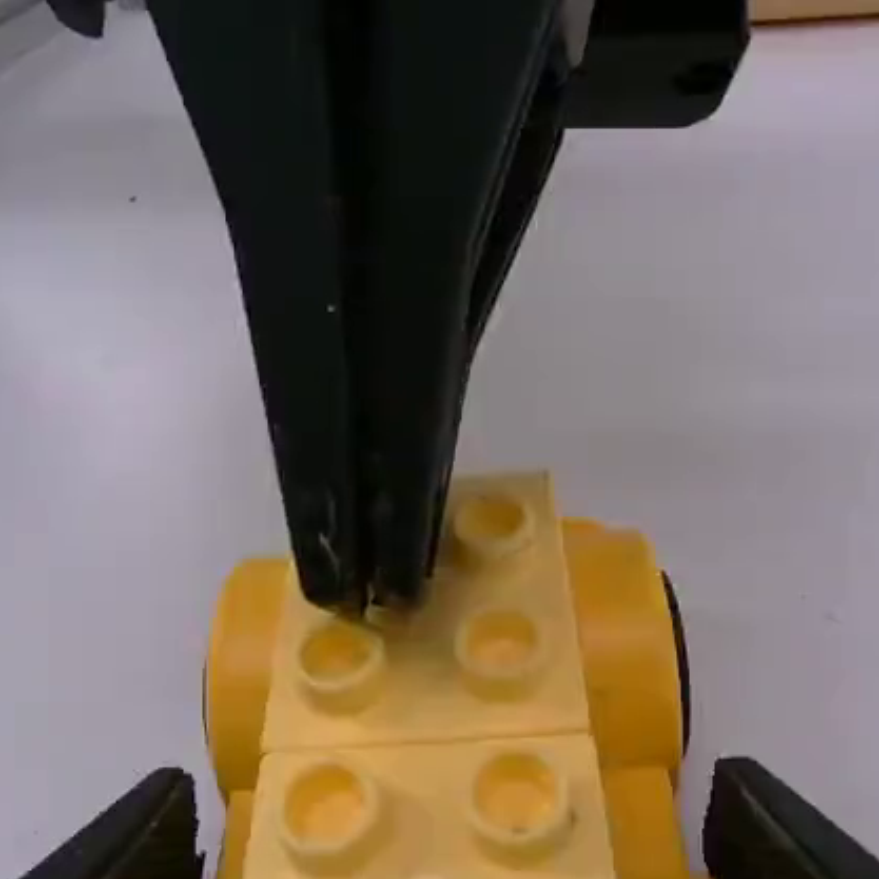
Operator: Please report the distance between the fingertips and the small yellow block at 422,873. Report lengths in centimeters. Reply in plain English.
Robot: The small yellow block at 422,873 sits 2.7cm from the gripper's fingertips.
